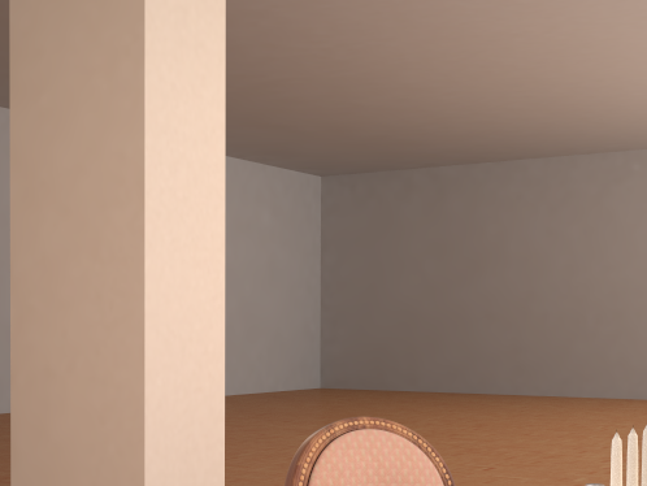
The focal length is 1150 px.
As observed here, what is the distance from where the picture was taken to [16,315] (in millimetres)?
5818

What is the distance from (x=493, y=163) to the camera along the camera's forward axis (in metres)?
20.3

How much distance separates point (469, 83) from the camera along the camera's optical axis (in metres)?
13.9

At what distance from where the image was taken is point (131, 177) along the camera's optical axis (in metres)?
5.48

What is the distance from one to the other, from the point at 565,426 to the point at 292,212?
890 centimetres

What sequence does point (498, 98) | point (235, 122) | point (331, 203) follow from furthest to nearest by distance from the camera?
point (331, 203) → point (235, 122) → point (498, 98)

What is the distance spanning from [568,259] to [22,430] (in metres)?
14.9

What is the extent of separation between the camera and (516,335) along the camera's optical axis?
19887 millimetres

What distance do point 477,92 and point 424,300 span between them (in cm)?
694

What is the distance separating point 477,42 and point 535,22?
2.74ft

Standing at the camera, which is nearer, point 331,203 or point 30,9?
point 30,9

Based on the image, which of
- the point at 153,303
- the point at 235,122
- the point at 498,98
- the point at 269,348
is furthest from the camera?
the point at 269,348

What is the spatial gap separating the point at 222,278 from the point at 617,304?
14.2 metres

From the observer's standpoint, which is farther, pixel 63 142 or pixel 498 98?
pixel 498 98

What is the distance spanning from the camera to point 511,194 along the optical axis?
792 inches

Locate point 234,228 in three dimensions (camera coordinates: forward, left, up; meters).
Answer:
(19.50, 1.50, 0.25)

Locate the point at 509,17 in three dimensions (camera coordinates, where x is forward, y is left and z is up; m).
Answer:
(11.07, -1.71, 2.06)

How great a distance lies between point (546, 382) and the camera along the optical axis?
64.2 feet

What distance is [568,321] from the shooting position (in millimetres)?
19459

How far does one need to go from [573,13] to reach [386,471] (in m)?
9.28

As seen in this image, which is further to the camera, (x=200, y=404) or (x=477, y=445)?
(x=477, y=445)

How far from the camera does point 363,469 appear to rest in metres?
2.29

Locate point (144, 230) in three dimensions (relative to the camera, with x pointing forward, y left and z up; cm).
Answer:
(542, 84, 6)
